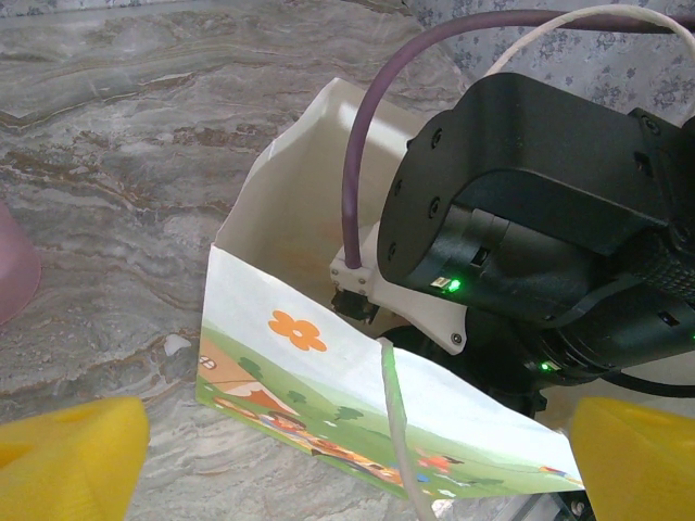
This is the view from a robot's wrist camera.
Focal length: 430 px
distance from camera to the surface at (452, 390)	16.1 cm
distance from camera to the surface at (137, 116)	46.9 cm
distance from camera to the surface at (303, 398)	23.6 cm
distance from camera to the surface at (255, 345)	19.5 cm
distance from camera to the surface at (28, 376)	33.1 cm
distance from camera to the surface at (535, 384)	19.7 cm
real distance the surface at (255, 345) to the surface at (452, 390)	8.9 cm
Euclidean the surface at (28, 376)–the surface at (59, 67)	33.9 cm
